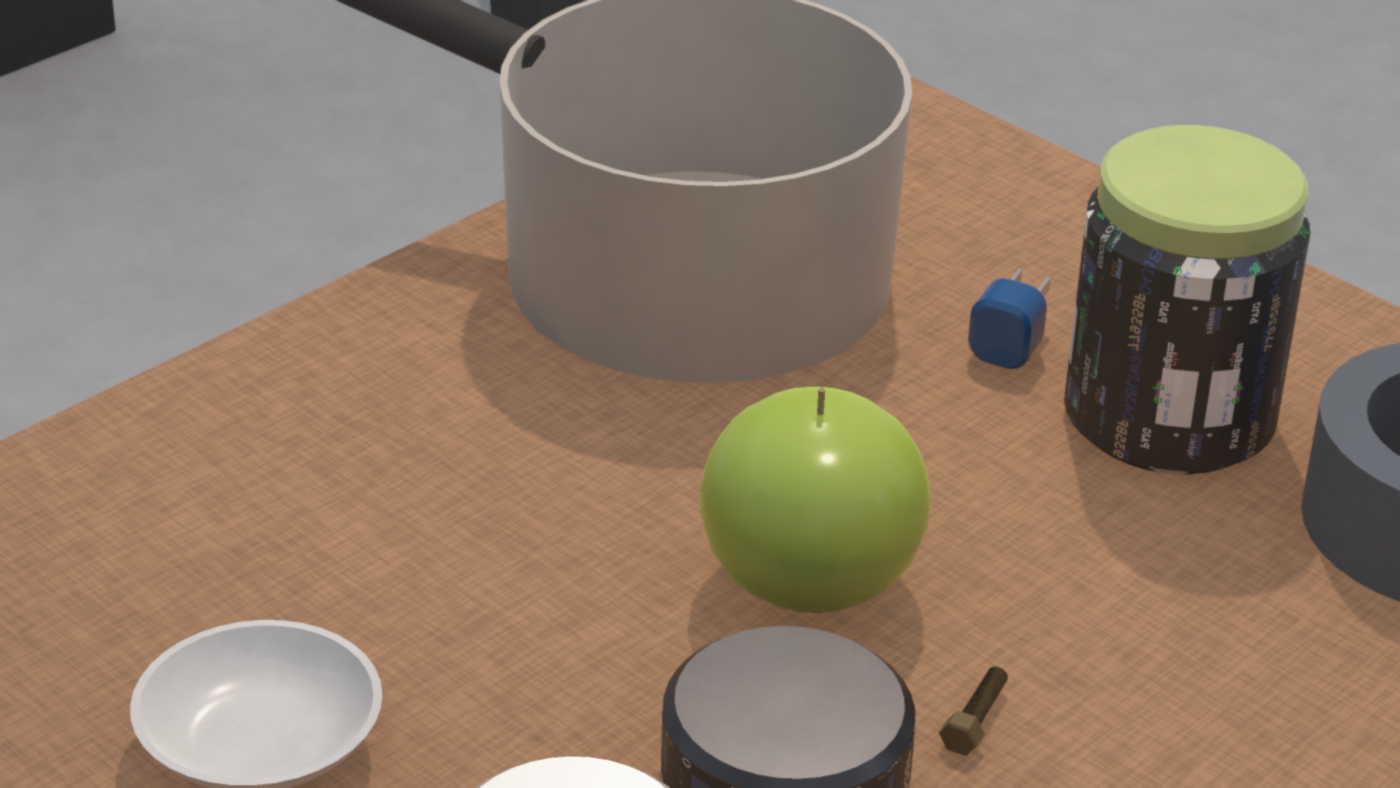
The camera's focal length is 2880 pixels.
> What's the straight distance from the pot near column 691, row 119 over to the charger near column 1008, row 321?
198 mm
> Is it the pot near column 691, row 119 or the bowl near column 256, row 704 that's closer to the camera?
the bowl
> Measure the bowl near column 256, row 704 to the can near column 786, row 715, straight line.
188 mm
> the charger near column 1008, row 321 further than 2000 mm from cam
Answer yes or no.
no
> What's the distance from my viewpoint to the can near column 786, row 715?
957 mm
